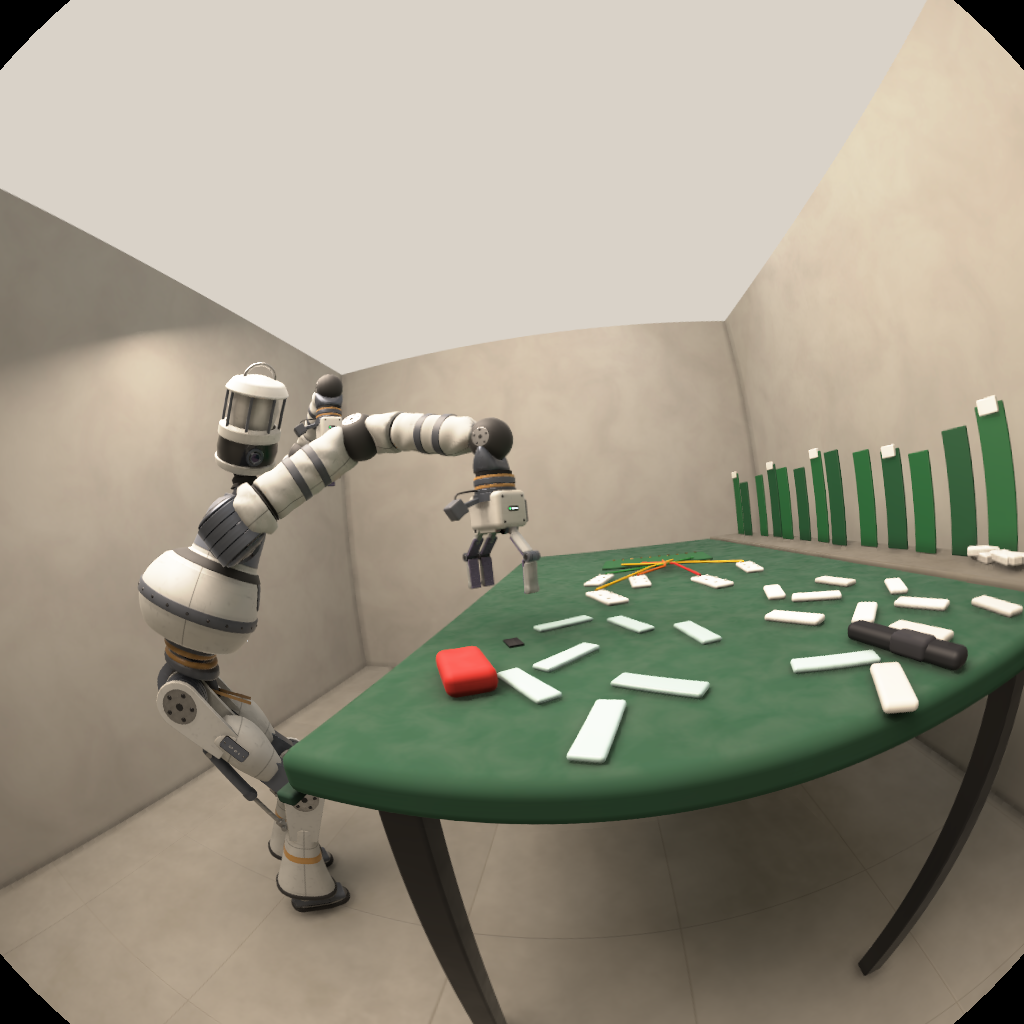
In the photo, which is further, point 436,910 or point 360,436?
point 360,436

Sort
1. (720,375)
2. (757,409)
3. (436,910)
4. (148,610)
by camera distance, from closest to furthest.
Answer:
1. (436,910)
2. (148,610)
3. (757,409)
4. (720,375)

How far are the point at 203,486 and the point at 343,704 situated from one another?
1.412 m

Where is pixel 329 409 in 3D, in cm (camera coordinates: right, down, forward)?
(-41.9, -23.5, 85.2)

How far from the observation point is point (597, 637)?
53.9 cm

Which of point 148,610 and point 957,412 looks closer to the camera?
point 148,610

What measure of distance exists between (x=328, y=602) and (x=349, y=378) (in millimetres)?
1638

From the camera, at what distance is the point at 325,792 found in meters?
0.245

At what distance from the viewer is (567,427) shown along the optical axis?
8.348 feet

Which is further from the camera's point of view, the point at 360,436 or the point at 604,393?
the point at 604,393

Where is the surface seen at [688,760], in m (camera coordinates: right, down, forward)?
(0.117, 0.165, 0.219)

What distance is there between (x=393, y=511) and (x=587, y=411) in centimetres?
145.9

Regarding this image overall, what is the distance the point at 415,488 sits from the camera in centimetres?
269.6

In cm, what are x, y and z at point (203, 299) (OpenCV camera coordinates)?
(-151.4, -104.3, 140.3)

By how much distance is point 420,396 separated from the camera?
8.863ft

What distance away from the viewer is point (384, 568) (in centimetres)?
272.6

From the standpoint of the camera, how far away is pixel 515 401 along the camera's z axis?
8.525ft

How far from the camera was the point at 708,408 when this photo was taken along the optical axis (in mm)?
2401

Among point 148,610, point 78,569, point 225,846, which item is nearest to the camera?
point 148,610

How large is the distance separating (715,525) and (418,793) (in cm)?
255.6

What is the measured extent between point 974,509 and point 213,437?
2.608 meters

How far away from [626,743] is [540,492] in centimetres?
232.9

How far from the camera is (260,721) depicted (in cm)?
76.5
